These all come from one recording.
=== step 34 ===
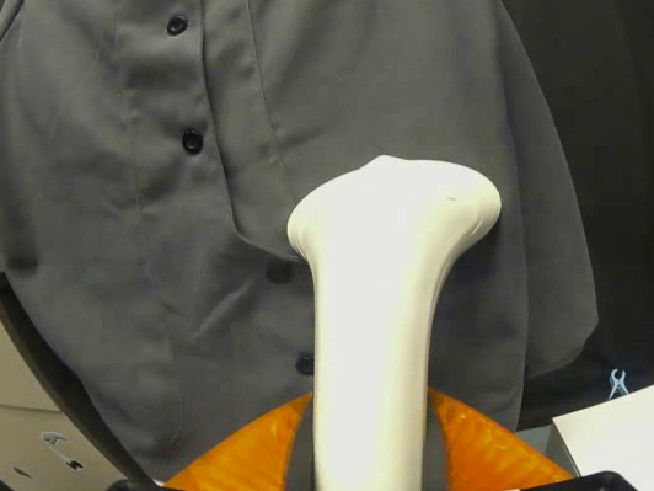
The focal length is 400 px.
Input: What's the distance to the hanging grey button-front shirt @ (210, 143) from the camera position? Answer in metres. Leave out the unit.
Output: 0.255
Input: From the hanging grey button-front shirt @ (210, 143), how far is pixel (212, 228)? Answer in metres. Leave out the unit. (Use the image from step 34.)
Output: 0.065
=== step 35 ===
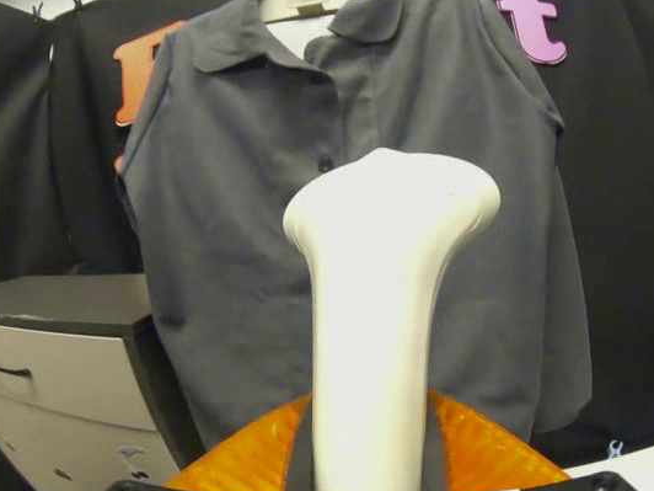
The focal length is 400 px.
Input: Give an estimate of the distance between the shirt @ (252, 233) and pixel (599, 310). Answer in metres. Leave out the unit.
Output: 1.031
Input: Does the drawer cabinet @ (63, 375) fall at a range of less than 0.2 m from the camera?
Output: nope
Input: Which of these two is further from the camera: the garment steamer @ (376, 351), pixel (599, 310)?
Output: pixel (599, 310)
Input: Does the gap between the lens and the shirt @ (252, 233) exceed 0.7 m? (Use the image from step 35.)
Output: nope
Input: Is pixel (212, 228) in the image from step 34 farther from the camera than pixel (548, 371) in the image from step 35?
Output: nope
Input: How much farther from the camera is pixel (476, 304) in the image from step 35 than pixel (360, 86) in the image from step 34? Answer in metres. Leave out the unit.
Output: 0.118
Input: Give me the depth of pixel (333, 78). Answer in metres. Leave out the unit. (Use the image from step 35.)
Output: 0.369
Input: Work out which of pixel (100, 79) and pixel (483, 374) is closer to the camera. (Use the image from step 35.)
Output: pixel (483, 374)
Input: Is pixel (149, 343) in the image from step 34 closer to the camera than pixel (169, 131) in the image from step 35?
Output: yep
